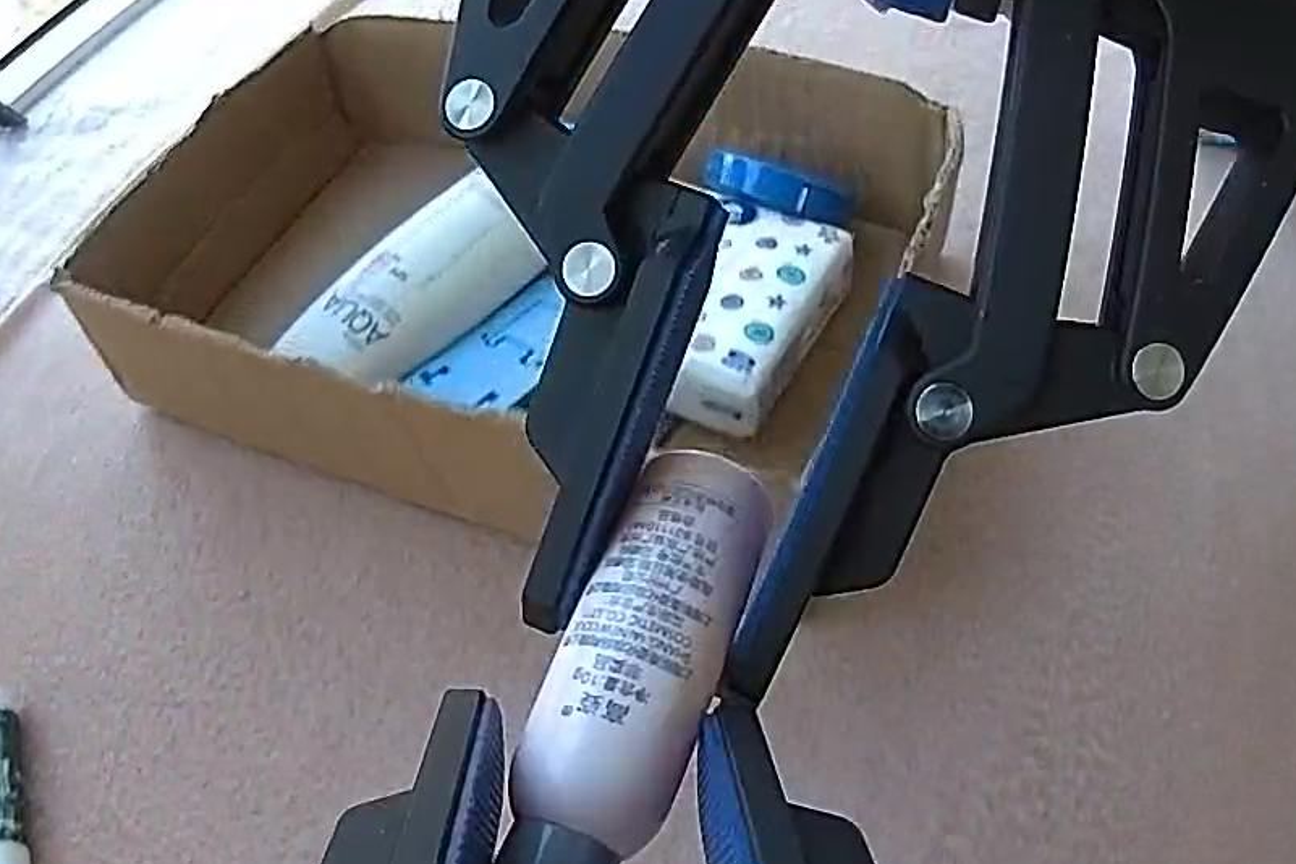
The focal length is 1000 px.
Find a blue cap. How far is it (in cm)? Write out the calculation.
Pixel: (777, 188)
Edge pixels: (704, 169), (853, 206)
Size in the image = sqrt((853 - 704)^2 + (206 - 169)^2) = 154 px
Real size ≈ 5.0 cm
Distance = focal length * real size / size in the image = 1000 * 5.0 / 154 = 32.5 cm
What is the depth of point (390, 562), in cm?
29.2
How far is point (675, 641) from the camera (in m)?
0.117
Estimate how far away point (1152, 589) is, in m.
0.251
